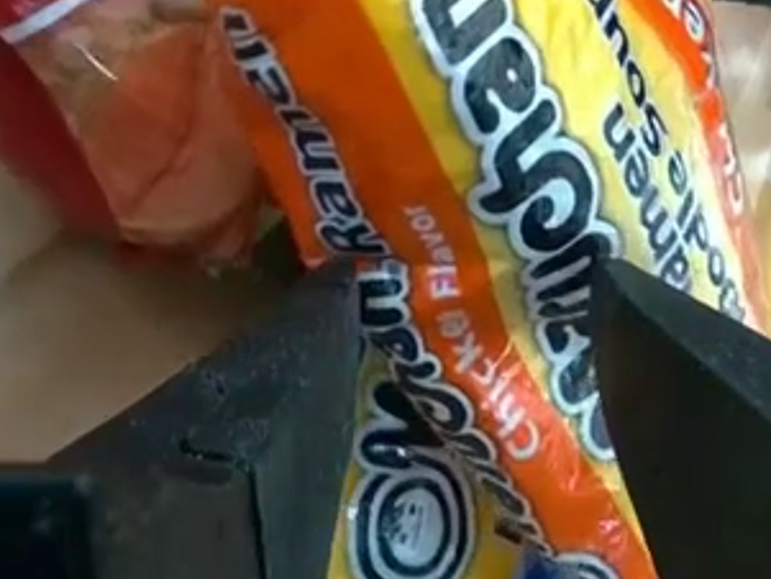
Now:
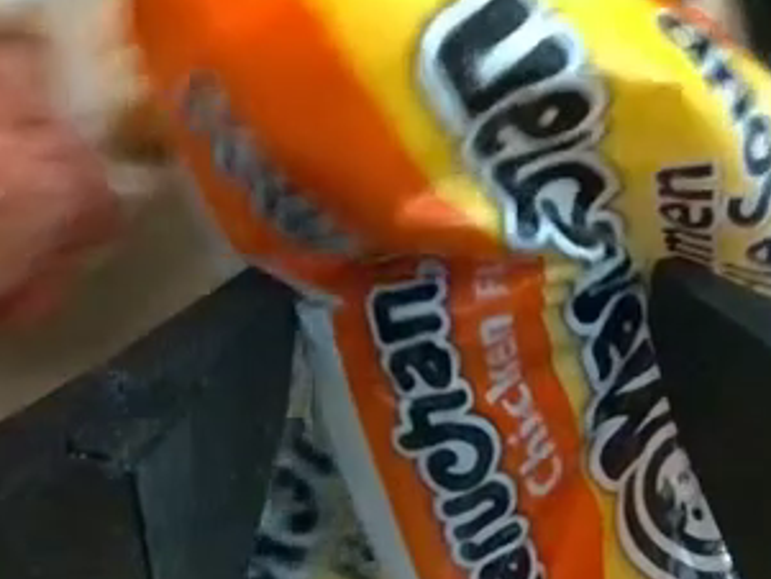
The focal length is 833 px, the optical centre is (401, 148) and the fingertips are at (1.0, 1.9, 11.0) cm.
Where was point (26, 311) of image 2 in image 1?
[222, 246]
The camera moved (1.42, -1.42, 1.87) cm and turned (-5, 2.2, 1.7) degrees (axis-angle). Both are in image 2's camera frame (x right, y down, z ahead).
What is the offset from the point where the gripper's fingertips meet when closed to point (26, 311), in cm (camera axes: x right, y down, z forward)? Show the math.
Same point in image 1: (222, 246)
Lens distortion: small
Corrected for the turn = (222, 246) rotated by (5, -2.2, -1.7) degrees = (191, 179)
Shift in x = 191 - 26 = 165 px
Pixels from centre = 191 - 401 = -210 px
Depth = (focal length * move right - pixels from centre * move ahead) / shift = (833 * 1.42 - (-210) * 1.87) / 165 = (1182.86 - (-392.7)) / 165 = 1575.56 / 165 = 9.5 cm
Right of the camera = (x - centre x) * depth / focal length = (26 - 401) * 9.5 / 833 = -4.3 cm
Down from the camera = (y - centre y) * depth / focal length = (311 - 148) * 9.5 / 833 = 1.9 cm
Offset = (right, down, depth) - fingertips = (-4.3, 1.9, 9.5) - (1.0, 1.9, 11.0) = (-5.3, 0.0, -1.5) cm
If I closed now, would that point be between the fingertips? no
